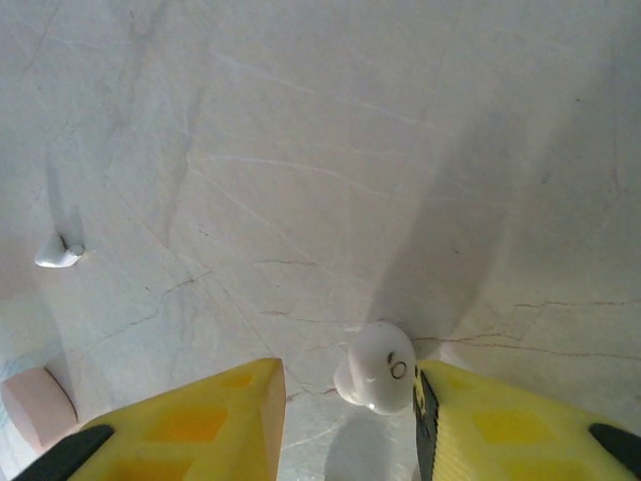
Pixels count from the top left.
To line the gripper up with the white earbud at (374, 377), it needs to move 0.6cm to the right.
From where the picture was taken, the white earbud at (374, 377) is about 9.9cm away.
